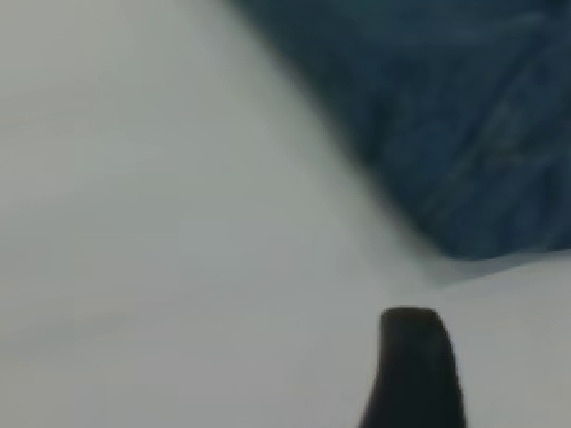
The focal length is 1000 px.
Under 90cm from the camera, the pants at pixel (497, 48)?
Yes
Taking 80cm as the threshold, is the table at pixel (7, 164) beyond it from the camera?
No
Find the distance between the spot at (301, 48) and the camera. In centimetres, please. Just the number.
53.8
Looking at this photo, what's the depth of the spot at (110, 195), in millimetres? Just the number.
495
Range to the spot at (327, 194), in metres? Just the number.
0.514
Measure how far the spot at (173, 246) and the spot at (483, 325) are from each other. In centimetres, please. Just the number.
15.7
